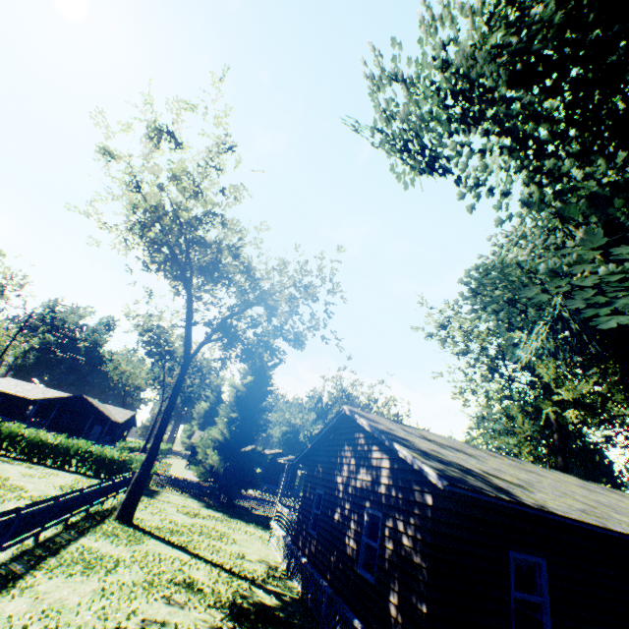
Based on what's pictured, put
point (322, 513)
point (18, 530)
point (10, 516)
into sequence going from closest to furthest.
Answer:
1. point (10, 516)
2. point (18, 530)
3. point (322, 513)

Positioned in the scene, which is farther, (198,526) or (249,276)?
(249,276)

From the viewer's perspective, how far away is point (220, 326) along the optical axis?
19078 mm

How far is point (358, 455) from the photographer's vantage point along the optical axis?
11.2m

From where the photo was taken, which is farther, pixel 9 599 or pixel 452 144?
pixel 452 144

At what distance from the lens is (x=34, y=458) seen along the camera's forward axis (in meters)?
25.0

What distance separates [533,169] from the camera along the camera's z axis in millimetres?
7910

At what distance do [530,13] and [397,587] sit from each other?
13359 mm

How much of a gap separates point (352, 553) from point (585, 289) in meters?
9.84

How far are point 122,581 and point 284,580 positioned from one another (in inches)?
258

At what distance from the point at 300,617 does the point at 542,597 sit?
699cm

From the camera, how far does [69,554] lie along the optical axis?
10.1 m

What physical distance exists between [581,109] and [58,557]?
60.9 ft

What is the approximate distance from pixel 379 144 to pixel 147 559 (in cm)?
1635

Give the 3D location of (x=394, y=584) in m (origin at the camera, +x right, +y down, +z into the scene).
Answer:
(1.85, 6.24, 7.28)

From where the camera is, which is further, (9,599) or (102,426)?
(102,426)

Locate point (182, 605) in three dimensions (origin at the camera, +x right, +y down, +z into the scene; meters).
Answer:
(-3.70, 8.17, 8.81)

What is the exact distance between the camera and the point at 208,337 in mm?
19844

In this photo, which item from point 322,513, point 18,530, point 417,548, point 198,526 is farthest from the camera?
point 198,526

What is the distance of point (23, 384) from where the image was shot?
52969mm

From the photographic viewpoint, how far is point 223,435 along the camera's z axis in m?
28.8

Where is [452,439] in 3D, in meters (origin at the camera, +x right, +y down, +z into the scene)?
(5.78, 5.24, 13.16)

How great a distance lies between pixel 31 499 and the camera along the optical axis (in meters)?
14.7
